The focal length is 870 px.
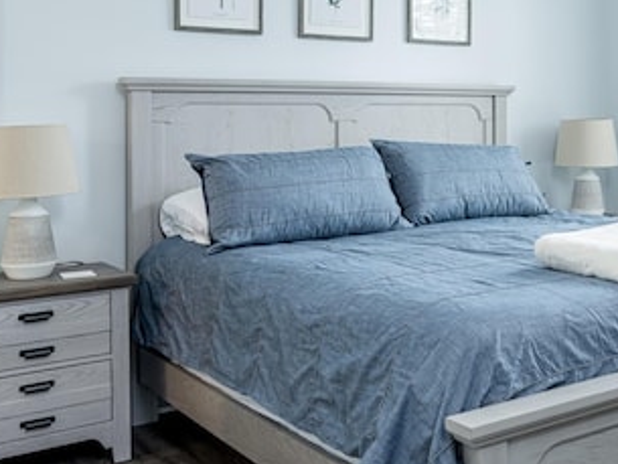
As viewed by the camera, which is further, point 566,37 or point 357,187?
point 566,37

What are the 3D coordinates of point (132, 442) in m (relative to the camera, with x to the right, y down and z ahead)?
(-0.66, 0.78, 3.38)

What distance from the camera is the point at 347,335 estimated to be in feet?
7.14

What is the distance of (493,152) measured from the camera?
3.93 metres

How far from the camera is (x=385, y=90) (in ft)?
13.4

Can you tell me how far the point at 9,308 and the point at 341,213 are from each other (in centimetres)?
119

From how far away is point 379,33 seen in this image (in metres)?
4.17

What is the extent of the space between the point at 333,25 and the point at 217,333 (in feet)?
5.86

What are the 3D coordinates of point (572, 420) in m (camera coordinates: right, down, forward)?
(0.57, 0.40, 1.88)

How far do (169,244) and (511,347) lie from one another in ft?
5.76

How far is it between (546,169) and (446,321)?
3.12 m

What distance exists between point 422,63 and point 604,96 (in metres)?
1.37

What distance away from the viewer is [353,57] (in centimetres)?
409

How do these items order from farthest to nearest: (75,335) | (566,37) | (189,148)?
1. (566,37)
2. (189,148)
3. (75,335)

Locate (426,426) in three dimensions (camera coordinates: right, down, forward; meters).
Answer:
(0.25, 0.41, 1.87)

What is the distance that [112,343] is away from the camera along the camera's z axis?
10.2ft

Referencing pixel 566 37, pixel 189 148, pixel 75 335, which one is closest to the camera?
pixel 75 335

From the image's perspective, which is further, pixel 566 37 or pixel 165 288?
pixel 566 37

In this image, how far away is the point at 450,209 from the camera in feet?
11.9

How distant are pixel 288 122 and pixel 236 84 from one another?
0.32 meters

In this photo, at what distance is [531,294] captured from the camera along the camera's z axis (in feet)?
6.88

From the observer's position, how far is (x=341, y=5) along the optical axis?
4.01 m

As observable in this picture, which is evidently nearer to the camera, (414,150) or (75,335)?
(75,335)
